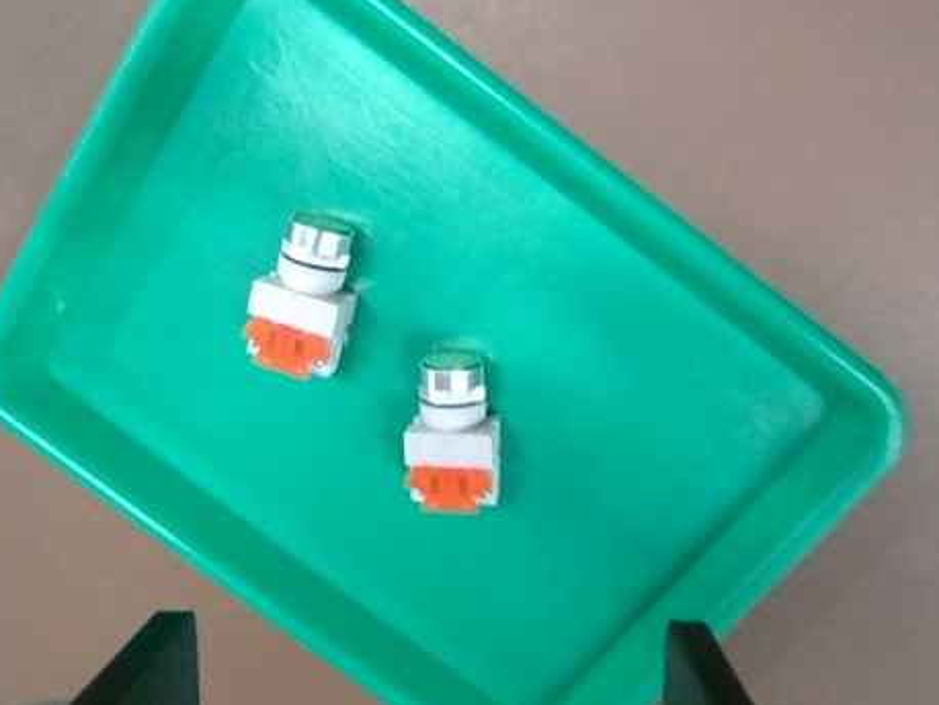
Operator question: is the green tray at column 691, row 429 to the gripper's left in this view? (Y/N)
N
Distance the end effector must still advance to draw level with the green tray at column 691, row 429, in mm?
182 millimeters more.
